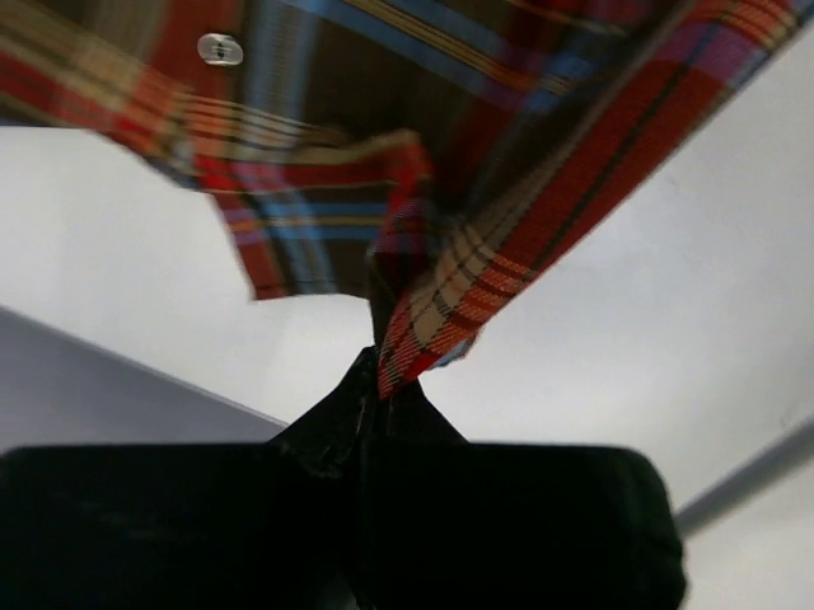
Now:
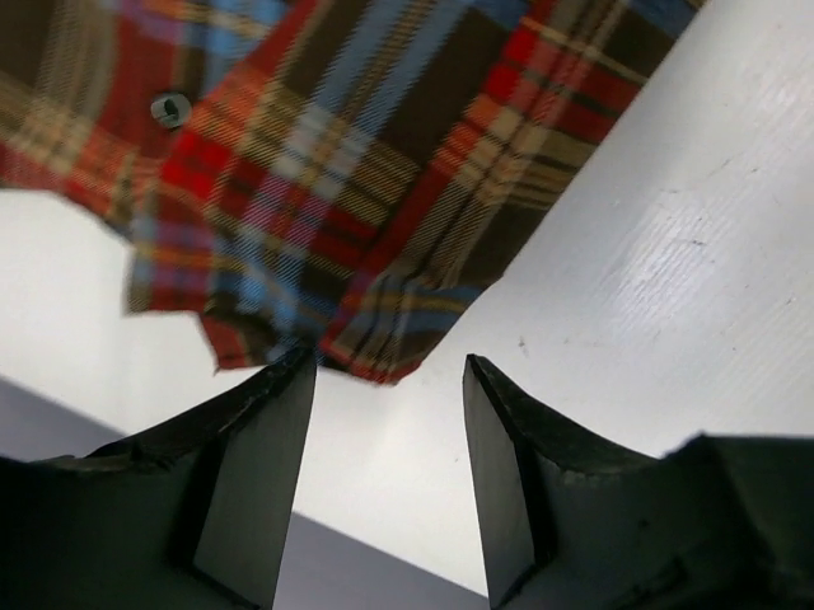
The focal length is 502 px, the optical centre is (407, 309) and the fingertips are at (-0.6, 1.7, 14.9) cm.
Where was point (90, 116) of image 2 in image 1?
[141, 55]
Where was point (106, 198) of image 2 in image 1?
[152, 135]
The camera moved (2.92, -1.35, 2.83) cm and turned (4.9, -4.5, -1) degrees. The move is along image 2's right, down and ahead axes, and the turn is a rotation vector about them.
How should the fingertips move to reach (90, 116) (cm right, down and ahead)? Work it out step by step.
Same point in image 1: (141, 55)
Lens distortion: small
Without the rotation = (141, 55) rotated by (-4.9, 4.5, 1) degrees = (202, 111)
Disparity in x = 202 - 90 = 112 px
Pixels from centre = 202 - 407 = -205 px
Depth = (focal length * move right - pixels from centre * move ahead) / disparity = (502 * 2.92 - (-205) * 2.83) / 112 = (1465.84 - (-580.15)) / 112 = 2045.99 / 112 = 18.3 cm
Right of the camera ~ -11.7 cm
Down from the camera ~ -7.2 cm
Offset = (right, down, depth) - fingertips = (-11.7, -7.2, 18.3) - (-0.6, 1.7, 14.9) = (-11.1, -8.9, 3.4) cm
Between the fingers? no
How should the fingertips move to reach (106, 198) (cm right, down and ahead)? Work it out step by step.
Same point in image 1: (152, 135)
Lens distortion: small
Without the rotation = (152, 135) rotated by (-4.9, 4.5, 1) degrees = (208, 183)
Disparity in x = 208 - 106 = 102 px
Pixels from centre = 208 - 407 = -199 px
Depth = (focal length * move right - pixels from centre * move ahead) / disparity = (502 * 2.92 - (-199) * 2.83) / 102 = (1465.84 - (-563.17)) / 102 = 2029.01 / 102 = 19.9 cm
Right of the camera ~ -12.1 cm
Down from the camera ~ -4.5 cm
Offset = (right, down, depth) - fingertips = (-12.1, -4.5, 19.9) - (-0.6, 1.7, 14.9) = (-11.5, -6.2, 5.0) cm
Between the fingers? no
